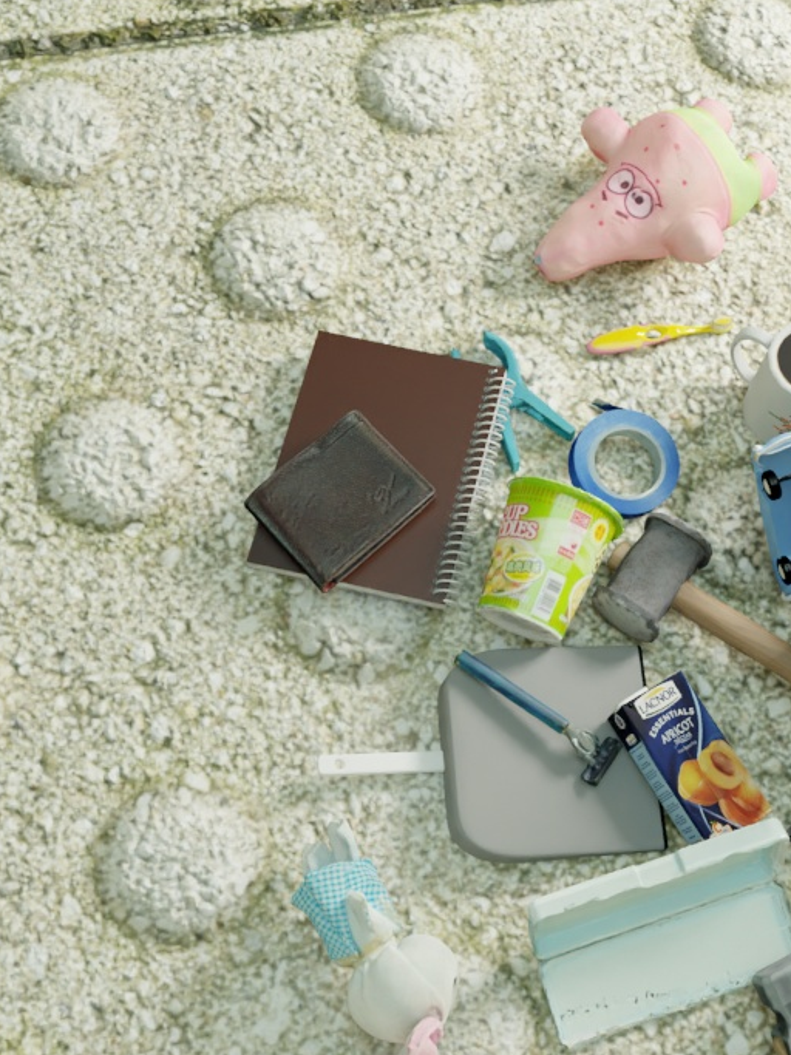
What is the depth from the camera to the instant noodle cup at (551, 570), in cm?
110.9
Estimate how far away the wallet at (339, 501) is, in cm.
111.2
